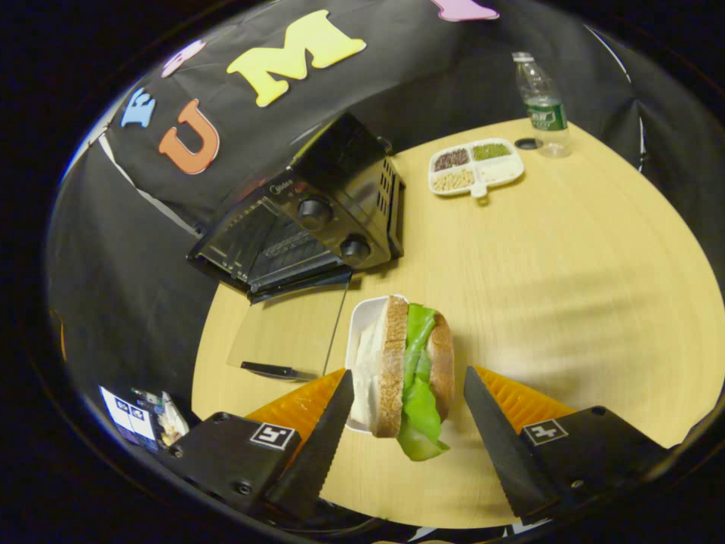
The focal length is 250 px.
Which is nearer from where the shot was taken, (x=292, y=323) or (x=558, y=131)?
(x=558, y=131)

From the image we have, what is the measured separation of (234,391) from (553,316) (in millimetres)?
573

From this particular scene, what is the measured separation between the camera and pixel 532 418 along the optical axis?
0.209 ft

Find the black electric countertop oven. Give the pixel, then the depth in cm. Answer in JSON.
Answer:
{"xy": [310, 219], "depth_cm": 23.6}

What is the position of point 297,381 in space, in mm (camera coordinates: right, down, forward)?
(-100, 175, 305)

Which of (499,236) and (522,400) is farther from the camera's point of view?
(499,236)

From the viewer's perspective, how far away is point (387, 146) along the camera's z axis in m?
0.458

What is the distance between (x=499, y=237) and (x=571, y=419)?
0.763ft

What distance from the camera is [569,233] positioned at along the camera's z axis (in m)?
0.182

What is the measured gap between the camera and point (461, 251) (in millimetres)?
261

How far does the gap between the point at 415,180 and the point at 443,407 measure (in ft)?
1.286

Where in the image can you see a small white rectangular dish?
(359,332)

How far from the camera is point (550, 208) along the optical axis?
209 mm

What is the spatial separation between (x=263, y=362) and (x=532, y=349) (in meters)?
0.414

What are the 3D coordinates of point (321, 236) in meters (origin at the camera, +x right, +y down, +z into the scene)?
(-0.047, -0.045, 0.270)

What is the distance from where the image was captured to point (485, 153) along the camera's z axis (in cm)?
30.3

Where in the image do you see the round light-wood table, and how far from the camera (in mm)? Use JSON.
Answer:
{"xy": [581, 287], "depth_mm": 151}

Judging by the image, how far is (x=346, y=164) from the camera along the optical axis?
0.261m

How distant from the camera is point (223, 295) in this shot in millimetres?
696

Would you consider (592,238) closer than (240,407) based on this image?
Yes
